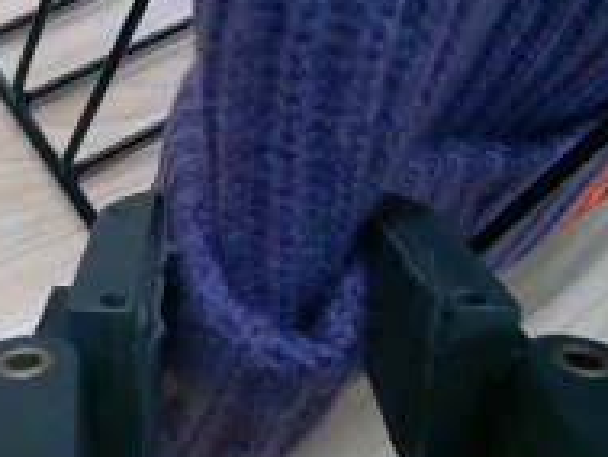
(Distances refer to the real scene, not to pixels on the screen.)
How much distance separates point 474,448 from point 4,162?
0.17m

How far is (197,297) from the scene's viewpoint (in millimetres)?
91

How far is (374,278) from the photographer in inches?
3.74

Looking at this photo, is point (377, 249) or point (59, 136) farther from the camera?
point (59, 136)

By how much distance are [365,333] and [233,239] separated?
2.3 centimetres

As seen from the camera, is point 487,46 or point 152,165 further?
point 152,165

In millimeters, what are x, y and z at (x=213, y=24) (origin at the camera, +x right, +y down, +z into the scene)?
(-10, -22, 73)

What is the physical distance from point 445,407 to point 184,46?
18.4 centimetres

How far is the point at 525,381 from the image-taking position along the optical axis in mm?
74

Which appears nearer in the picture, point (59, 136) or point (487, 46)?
point (487, 46)

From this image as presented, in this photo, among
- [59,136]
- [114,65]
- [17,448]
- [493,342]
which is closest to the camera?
[17,448]

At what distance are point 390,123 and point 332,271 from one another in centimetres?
2.3

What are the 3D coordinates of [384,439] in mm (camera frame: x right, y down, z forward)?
(20, 55, 191)

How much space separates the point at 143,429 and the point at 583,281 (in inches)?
7.03

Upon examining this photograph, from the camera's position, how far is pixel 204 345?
9.3cm

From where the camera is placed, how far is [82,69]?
0.22 metres

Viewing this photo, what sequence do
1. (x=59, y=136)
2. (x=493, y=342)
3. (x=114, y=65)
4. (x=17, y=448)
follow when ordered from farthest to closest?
(x=59, y=136), (x=114, y=65), (x=493, y=342), (x=17, y=448)

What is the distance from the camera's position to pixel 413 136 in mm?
88

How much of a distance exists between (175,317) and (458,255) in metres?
0.04

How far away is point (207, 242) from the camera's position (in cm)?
9.1

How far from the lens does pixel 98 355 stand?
7.2cm

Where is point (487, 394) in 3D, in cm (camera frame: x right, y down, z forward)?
(1.9, 1.8, 8.0)

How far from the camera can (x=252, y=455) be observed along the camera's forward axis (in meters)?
0.12
